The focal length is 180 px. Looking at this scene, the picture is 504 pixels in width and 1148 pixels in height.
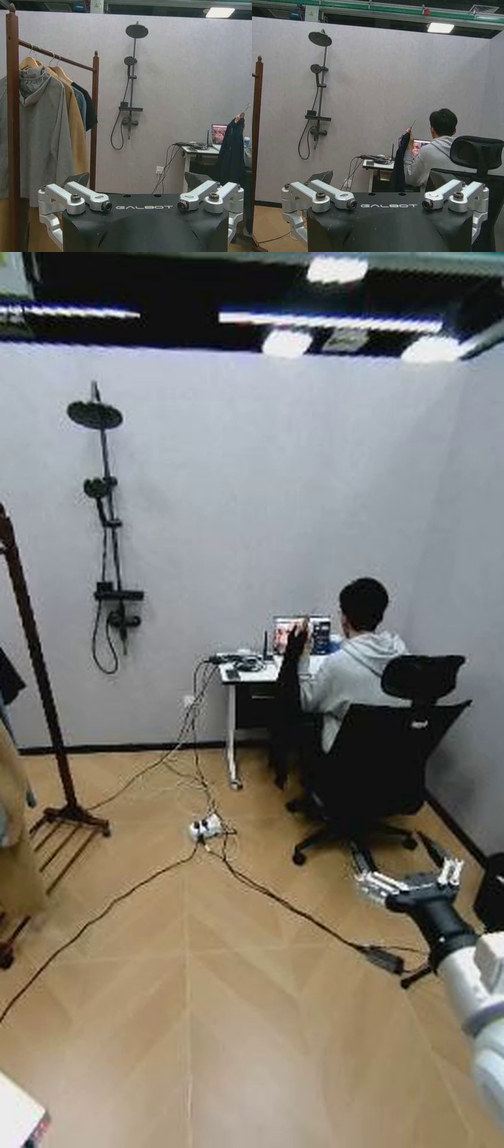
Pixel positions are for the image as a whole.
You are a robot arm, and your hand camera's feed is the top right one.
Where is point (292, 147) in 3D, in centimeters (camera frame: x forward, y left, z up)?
(212.8, 102.2, -25.3)

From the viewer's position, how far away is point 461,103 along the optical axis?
2.20 meters

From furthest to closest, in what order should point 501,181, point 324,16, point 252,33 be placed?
point 324,16, point 252,33, point 501,181

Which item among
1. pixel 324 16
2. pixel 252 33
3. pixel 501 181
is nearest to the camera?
pixel 501 181

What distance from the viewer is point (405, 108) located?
7.107ft

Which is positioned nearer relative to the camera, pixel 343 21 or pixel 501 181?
pixel 501 181

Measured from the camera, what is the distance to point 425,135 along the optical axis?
7.168ft

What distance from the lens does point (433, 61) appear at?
2.17 m

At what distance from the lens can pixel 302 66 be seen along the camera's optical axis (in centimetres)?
211.2

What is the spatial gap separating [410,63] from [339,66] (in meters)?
0.84

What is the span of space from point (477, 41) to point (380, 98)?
133.6 cm

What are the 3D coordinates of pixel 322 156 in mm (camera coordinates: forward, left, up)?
(2145, 659, -366)

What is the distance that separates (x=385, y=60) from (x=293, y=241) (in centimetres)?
207.7

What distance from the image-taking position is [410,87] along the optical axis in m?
2.16

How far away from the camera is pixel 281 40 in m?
2.09

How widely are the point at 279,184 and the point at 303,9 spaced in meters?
3.20

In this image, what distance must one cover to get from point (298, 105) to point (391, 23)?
372.8cm

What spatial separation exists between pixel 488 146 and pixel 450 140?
1.139 feet

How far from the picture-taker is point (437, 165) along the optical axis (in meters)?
1.24

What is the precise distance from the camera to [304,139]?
2132mm

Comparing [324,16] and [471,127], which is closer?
[471,127]

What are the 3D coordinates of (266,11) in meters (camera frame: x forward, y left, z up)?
(4.343, 2.743, 2.840)

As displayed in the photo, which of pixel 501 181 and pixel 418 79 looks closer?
pixel 501 181
